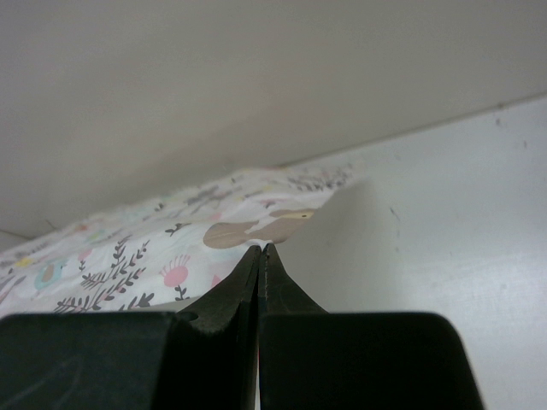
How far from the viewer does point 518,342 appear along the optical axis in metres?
0.34

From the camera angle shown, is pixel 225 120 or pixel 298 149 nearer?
pixel 225 120

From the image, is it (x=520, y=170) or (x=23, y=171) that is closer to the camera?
(x=520, y=170)

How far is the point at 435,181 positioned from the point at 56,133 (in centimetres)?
53.1

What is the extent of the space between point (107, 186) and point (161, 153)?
16.2cm

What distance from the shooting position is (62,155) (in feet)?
1.74

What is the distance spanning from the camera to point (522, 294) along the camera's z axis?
1.155 feet

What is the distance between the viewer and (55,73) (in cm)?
38.7

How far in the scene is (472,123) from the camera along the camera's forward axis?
450 millimetres

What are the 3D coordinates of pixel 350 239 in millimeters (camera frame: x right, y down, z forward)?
(102, 43, 456)

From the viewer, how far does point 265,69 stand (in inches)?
15.20

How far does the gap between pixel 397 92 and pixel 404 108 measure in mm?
33

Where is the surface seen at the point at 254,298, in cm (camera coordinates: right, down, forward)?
(-0.5, 2.4, 8.8)

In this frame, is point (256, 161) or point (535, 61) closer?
point (535, 61)

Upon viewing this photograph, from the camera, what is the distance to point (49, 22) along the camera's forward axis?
33.1 cm

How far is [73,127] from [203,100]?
0.20m

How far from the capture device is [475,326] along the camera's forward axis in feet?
1.18

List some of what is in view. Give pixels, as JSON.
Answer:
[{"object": "cloth", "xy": [154, 243]}]
